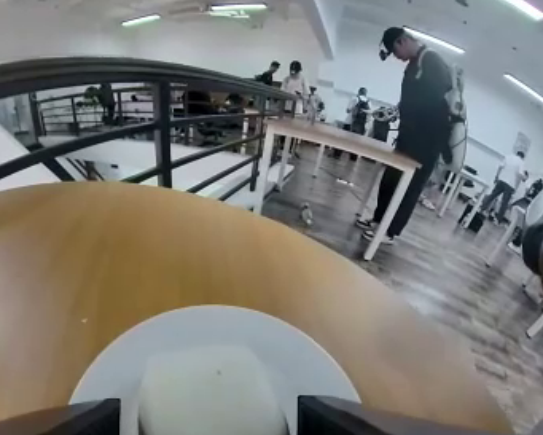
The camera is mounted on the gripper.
Taking the round wooden table at (19, 305) as the reference, the dark railing at (101, 74) is farther away by 19.6 in.
Taking point (359, 332) as the reference, point (325, 258) is farther away by 3.1 in.
Taking point (37, 362) as the reference, point (295, 196) is farther away by 108.8 in.
Taking point (309, 266) as the reference, point (261, 185) is farther away by 68.7 in.
The camera is separated from point (319, 215) by 98.4 in.
